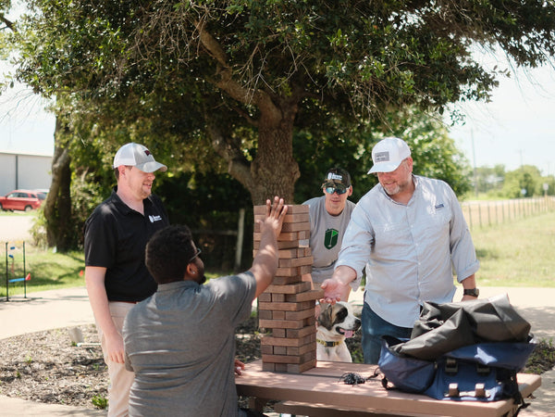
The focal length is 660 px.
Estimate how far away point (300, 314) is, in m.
3.637
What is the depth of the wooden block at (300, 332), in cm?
362.5
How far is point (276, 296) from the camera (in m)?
3.678
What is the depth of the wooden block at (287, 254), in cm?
366.0
